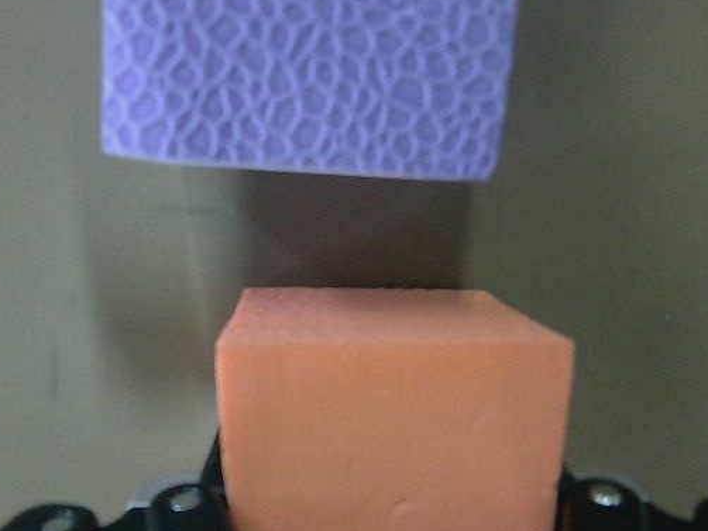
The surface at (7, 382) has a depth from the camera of 0.163 meters.
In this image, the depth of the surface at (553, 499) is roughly 0.109 meters.
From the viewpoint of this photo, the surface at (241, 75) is 0.095 meters away.
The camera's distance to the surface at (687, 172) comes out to 0.172 meters.
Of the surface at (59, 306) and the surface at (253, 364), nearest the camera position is the surface at (253, 364).
